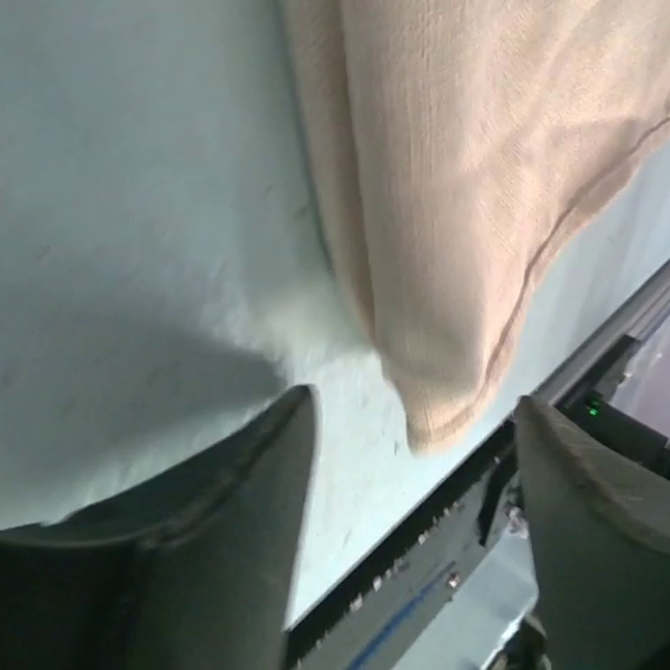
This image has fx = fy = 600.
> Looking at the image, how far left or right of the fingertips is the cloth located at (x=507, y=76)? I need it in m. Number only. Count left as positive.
-0.022
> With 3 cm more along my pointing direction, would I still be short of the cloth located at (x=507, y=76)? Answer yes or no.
yes
